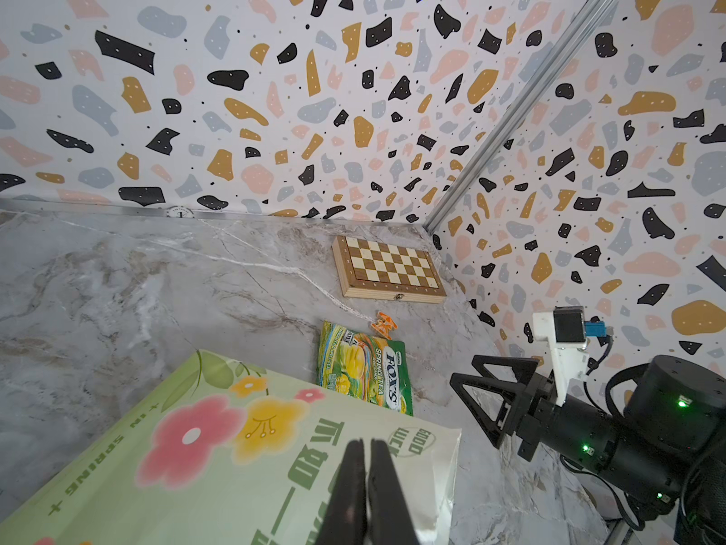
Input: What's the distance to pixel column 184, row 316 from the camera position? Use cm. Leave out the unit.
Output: 41.7
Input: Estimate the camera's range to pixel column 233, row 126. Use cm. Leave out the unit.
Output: 48.1
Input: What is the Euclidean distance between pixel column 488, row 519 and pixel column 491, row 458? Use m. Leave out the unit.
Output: 0.086
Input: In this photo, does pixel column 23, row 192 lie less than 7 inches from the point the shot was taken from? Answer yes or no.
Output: No
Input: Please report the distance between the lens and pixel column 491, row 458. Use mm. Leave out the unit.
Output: 496
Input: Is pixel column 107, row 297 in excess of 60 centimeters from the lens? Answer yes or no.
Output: No
